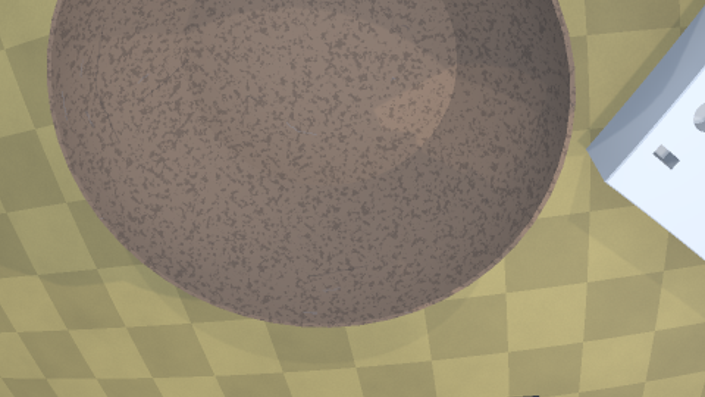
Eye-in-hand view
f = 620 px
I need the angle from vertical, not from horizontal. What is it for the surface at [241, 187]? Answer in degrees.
45

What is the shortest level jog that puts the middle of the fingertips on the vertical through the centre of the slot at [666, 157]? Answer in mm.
96

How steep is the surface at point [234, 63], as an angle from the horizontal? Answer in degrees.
0

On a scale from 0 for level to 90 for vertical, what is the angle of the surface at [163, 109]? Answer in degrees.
48

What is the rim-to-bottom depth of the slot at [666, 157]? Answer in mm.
7

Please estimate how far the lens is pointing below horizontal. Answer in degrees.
59

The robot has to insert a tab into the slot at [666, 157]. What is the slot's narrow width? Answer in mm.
4

